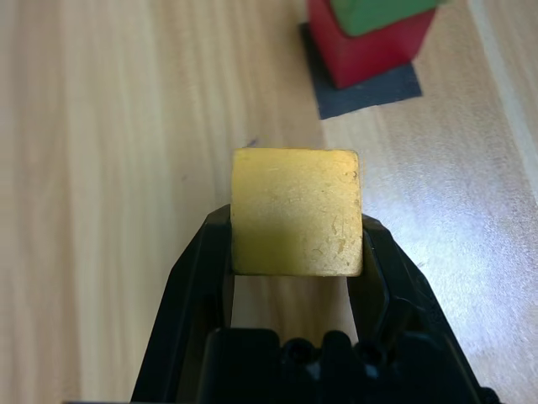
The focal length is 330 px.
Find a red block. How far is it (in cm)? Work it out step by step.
Pixel: (354, 59)
Endpoints: (315, 42), (417, 51)
Size in the image = √((417 - 315)² + (51 - 42)²) = 102 px
Physical size ≈ 4.8 cm
Depth = focal length × physical size / size in the image = 330 × 4.8 / 102 = 15.5 cm
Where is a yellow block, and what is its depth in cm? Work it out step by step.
Pixel: (298, 220)
Endpoints: (231, 212), (361, 212)
Size in the image = 361 - 231 = 130 px
Physical size ≈ 4.0 cm
Depth = focal length × physical size / size in the image = 330 × 4.0 / 130 = 10.2 cm
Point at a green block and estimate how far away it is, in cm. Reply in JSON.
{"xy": [359, 17], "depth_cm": 12.0}
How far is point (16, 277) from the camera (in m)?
0.181
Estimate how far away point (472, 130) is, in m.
0.149
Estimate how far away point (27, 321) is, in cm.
17.5
